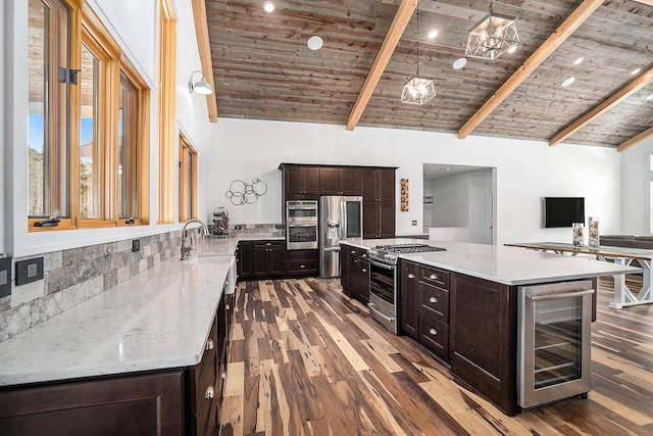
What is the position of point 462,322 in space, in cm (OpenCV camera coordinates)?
(99, 76, 236)

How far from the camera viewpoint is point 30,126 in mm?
1203

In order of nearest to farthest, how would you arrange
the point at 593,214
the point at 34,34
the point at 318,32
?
1. the point at 34,34
2. the point at 318,32
3. the point at 593,214

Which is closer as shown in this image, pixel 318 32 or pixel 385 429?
pixel 385 429

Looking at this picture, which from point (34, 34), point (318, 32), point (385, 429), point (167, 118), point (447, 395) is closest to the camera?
point (34, 34)

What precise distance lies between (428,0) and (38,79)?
4958 mm

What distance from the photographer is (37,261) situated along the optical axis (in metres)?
1.08

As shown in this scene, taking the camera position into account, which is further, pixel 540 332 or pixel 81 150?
pixel 540 332

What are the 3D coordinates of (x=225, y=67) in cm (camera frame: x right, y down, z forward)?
(-170, -253, 545)

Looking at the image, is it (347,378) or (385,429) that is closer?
(385,429)

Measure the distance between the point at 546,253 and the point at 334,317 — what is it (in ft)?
7.53

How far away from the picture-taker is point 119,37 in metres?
1.79

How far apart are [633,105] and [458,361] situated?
904 cm

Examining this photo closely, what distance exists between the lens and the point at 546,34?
211 inches

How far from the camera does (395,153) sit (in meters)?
7.44

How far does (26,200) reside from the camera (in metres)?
1.05

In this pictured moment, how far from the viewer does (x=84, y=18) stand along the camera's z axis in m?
1.52

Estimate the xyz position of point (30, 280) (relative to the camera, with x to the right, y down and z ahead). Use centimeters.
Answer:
(-96, 20, 105)

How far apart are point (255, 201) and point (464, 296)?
4.99m

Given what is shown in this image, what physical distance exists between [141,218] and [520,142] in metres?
9.08

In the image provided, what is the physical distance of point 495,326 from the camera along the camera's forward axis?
206 cm

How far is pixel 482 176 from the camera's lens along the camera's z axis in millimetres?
8938

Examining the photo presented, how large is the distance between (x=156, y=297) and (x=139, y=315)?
28cm
